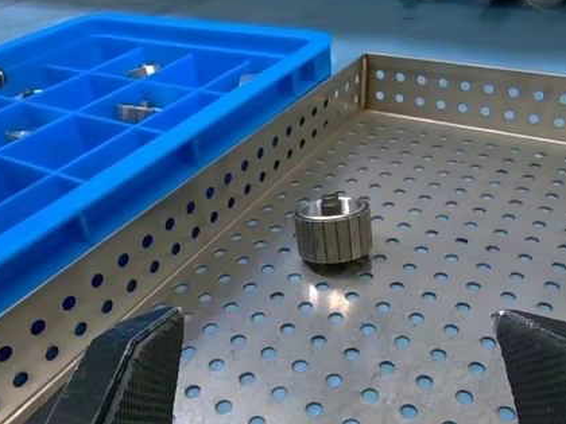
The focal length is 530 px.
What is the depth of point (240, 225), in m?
0.286
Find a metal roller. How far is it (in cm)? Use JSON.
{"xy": [333, 224], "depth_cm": 23.7}
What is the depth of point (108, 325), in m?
0.228
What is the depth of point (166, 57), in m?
0.413
